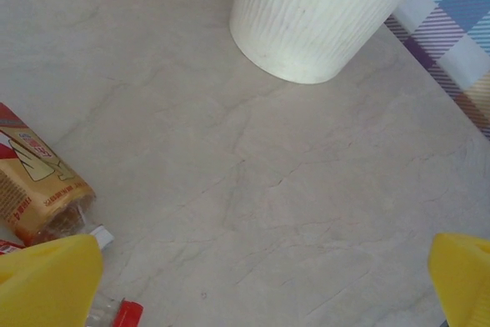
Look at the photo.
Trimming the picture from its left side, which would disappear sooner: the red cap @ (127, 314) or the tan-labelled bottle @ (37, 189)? the tan-labelled bottle
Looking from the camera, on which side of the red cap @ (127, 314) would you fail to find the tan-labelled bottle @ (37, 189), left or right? right
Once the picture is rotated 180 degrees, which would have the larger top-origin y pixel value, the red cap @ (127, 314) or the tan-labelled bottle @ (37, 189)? the tan-labelled bottle
